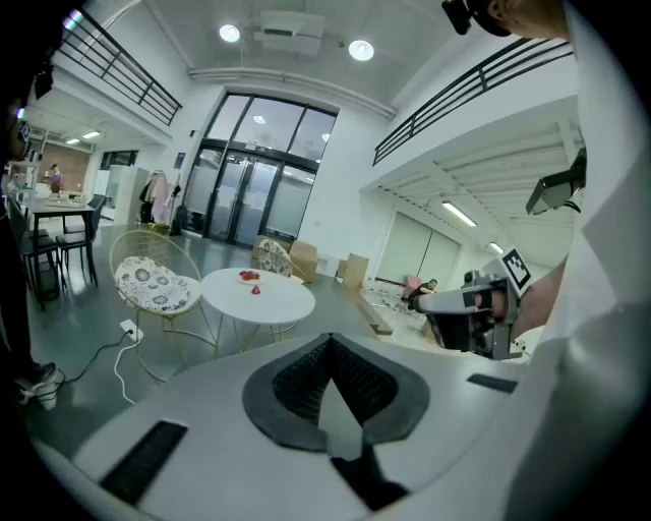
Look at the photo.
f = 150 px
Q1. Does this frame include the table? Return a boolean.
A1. True

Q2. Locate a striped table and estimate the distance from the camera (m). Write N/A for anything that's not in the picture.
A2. N/A

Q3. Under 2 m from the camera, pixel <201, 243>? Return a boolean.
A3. False

